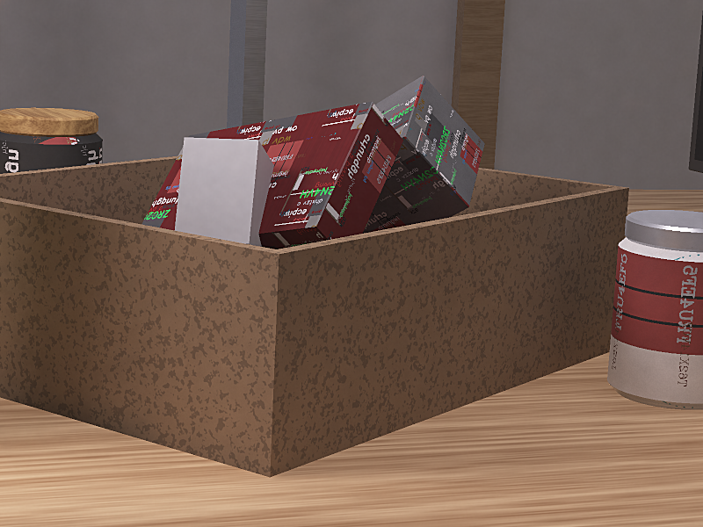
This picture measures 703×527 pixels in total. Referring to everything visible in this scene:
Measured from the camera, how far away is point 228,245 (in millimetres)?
815

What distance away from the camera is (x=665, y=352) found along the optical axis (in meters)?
0.976

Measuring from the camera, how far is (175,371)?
2.786 ft

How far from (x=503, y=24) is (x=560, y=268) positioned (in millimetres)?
2807

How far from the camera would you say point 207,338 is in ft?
2.729

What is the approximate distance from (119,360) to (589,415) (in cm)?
29.4

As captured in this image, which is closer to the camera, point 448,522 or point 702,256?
point 448,522

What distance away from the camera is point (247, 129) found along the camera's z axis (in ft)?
3.407

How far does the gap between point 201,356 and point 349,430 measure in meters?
0.098

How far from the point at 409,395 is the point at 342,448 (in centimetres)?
6.7

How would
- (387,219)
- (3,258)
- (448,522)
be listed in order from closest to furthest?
(448,522)
(3,258)
(387,219)

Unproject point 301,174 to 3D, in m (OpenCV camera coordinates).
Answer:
(-0.031, -0.056, 0.965)

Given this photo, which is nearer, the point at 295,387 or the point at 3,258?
the point at 295,387

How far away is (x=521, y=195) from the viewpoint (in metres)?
1.157

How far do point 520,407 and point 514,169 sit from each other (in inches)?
116.98

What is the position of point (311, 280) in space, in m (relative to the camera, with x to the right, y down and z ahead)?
(-0.021, 0.009, 0.821)

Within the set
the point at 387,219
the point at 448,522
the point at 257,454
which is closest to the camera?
the point at 448,522

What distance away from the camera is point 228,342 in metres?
0.824

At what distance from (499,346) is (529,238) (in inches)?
2.88

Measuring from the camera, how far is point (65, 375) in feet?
2.960

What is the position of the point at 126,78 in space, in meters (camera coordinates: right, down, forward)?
(-0.535, -0.441, 3.696)

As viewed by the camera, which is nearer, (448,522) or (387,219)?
(448,522)

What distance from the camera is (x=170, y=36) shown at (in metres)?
3.695
